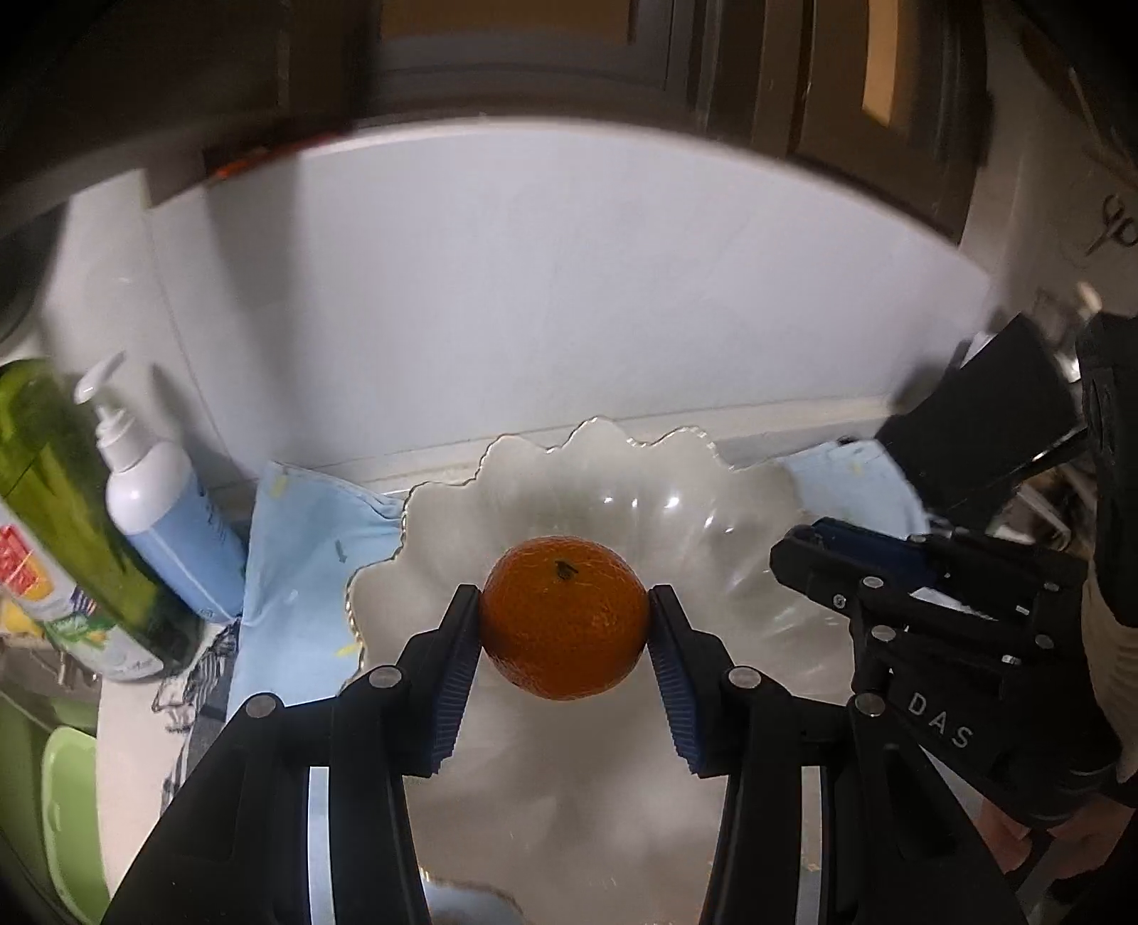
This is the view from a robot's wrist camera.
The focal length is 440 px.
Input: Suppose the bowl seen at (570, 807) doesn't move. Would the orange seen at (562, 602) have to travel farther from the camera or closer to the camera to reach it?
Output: Farther
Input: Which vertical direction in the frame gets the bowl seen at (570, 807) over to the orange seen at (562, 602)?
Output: Up
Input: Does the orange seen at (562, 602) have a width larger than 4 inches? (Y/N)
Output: N
